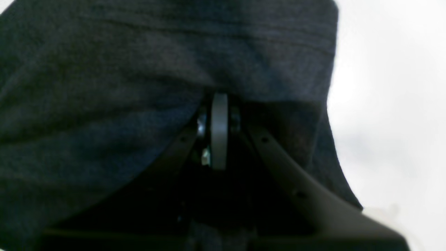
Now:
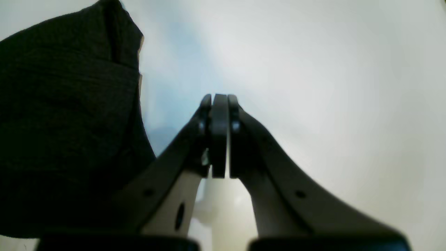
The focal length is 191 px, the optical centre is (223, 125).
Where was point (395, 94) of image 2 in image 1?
out of view
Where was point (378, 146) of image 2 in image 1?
out of view
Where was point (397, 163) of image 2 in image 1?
out of view
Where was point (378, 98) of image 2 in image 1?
out of view
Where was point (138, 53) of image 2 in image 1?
out of view
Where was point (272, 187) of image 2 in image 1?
on the gripper
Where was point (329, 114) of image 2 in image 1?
out of view
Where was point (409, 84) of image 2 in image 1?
out of view
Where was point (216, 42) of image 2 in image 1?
out of view
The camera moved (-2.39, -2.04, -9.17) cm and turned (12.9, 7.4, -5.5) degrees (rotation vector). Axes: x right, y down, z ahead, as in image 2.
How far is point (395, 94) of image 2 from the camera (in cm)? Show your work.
Same point in image 1: out of view, so can't triangulate
Depth by eye ≈ 19.0 cm
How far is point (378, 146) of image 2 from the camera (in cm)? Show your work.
Same point in image 1: out of view, so can't triangulate
Depth by eye ≈ 19.4 cm
